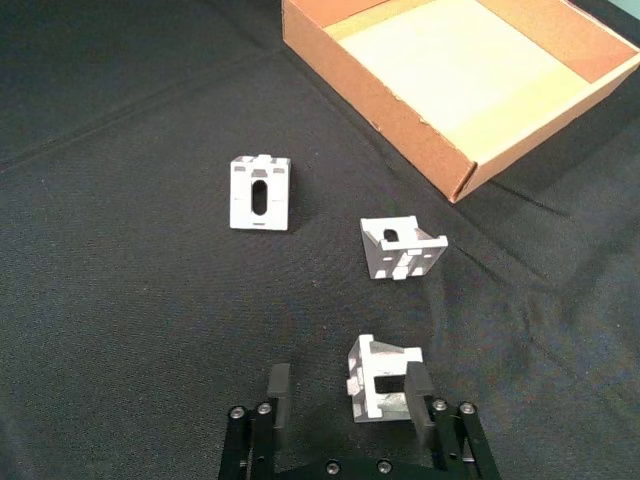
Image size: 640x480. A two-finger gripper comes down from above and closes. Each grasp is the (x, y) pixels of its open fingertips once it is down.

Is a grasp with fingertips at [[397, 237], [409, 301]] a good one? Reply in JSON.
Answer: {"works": true}

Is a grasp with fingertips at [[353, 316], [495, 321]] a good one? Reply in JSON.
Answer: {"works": false, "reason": "misses"}

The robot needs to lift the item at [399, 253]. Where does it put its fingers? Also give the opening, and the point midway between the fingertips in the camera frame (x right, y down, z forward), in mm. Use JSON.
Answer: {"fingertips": [[340, 251], [453, 259]], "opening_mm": 67, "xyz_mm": [46, 9, 231]}

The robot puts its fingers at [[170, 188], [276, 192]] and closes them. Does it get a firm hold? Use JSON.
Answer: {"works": false, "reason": "finger_hits_object"}

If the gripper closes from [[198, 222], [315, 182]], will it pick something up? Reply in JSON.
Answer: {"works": true}

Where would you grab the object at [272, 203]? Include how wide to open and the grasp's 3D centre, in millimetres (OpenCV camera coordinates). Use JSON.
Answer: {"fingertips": [[216, 199], [306, 203]], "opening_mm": 55, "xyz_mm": [-36, -24, 246]}

